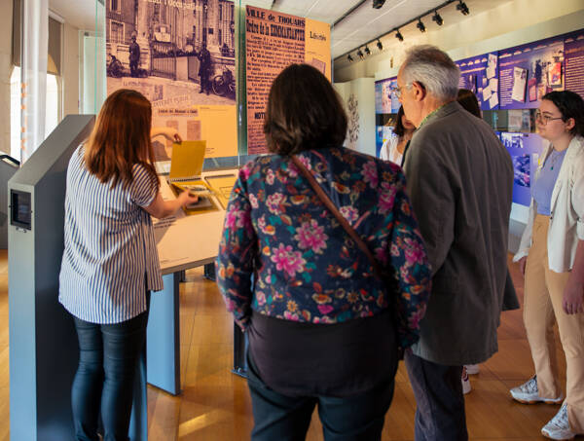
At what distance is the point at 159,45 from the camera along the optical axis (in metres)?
2.68

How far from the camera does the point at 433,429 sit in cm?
180

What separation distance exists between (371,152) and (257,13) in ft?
32.6

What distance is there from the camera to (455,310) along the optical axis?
1.66m

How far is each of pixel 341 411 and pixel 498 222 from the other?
840 mm

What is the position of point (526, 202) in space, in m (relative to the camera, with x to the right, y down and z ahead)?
(2.96, -0.23, 6.90)

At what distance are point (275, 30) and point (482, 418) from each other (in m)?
2.54

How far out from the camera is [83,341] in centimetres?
210

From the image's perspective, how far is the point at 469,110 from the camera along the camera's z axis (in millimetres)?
2502

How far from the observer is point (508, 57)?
700 cm

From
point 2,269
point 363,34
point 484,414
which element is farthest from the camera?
point 363,34

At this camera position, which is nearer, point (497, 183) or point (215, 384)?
point (497, 183)

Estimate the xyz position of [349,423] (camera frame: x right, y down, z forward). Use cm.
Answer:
(15, 51, 137)

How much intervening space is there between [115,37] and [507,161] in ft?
5.85

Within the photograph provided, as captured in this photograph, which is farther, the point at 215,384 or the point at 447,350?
the point at 215,384

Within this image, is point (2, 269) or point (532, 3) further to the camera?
point (532, 3)

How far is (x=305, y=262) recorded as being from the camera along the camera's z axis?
128 cm

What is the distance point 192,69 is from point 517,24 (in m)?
6.36

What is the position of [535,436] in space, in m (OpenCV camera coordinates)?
(1.19, 1.05, 2.66)

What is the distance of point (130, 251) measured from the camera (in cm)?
201

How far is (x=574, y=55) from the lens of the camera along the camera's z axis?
18.9 feet

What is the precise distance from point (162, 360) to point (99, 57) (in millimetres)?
1694

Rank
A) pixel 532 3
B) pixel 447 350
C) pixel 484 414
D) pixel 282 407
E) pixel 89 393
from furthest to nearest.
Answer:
pixel 532 3
pixel 484 414
pixel 89 393
pixel 447 350
pixel 282 407
